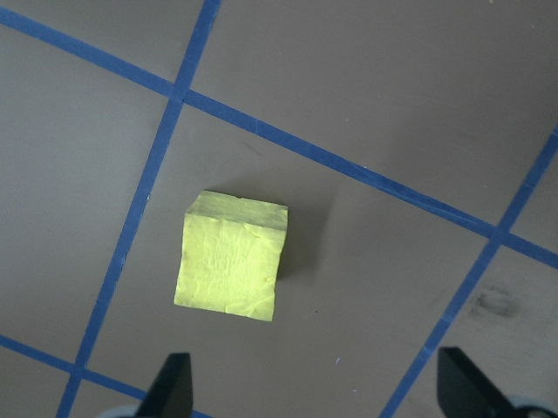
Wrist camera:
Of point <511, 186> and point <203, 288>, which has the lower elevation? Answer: Point <511, 186>.
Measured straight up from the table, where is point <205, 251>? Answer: Roughly 6.2 centimetres.
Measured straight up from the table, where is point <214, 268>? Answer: Roughly 6.1 centimetres.
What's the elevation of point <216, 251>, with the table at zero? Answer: Roughly 6.1 centimetres.
